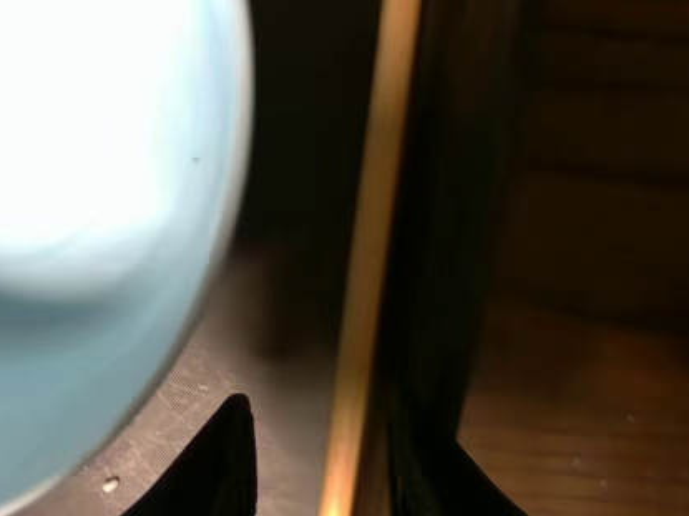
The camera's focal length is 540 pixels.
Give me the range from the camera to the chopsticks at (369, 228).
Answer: That's 105 mm.
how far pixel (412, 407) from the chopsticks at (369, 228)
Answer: Somewhere around 35 mm.
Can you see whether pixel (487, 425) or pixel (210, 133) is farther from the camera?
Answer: That's pixel (487, 425).
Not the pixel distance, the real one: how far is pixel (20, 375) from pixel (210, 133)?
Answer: About 55 mm.
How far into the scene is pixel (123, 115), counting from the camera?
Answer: 101 mm.
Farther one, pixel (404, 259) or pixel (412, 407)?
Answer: Pixel (404, 259), it's more distant.
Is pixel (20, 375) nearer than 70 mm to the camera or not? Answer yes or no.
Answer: no
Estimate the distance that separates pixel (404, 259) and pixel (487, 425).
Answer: The distance is about 41 mm.
